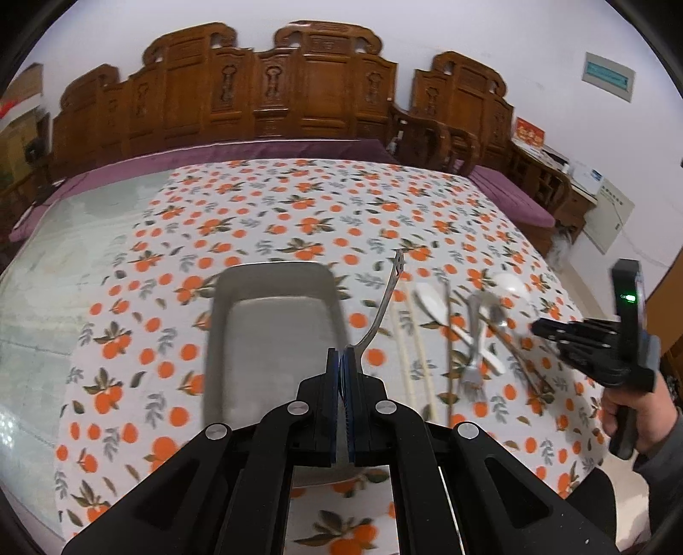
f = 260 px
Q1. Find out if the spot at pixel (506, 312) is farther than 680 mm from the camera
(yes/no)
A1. No

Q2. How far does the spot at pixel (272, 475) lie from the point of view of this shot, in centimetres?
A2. Approximately 5.0 cm

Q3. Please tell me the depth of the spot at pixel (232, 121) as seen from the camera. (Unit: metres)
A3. Approximately 0.977 m

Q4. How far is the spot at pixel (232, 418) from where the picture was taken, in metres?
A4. Approximately 0.201 m

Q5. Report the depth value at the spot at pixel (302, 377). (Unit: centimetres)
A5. Approximately 24.0 cm

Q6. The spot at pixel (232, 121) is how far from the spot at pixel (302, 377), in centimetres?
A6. Approximately 124.4 cm

